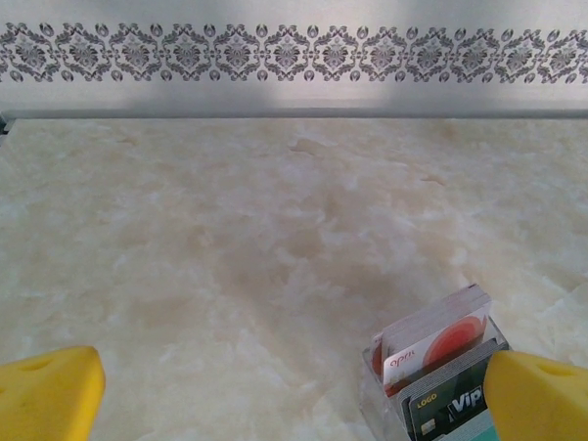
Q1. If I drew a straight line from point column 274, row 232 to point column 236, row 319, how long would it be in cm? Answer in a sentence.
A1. The estimated distance from point column 236, row 319 to point column 274, row 232 is 10.0 centimetres.

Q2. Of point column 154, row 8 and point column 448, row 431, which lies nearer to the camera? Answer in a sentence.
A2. From the camera's viewpoint, the closer of point column 154, row 8 and point column 448, row 431 is point column 448, row 431.

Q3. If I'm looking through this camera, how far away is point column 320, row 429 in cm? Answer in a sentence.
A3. Point column 320, row 429 lies at roughly 28.2 centimetres from the camera.

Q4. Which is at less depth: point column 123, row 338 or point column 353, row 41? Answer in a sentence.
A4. In this photo, of point column 123, row 338 and point column 353, row 41, the one closer to the camera is point column 123, row 338.

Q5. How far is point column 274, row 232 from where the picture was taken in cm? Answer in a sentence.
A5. Point column 274, row 232 lies at roughly 39.3 centimetres from the camera.

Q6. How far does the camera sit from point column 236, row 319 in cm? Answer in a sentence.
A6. The range from the camera to point column 236, row 319 is 33.3 centimetres.

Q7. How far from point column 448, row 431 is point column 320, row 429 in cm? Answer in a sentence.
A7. The segment joining point column 320, row 429 and point column 448, row 431 has a length of 9.0 centimetres.

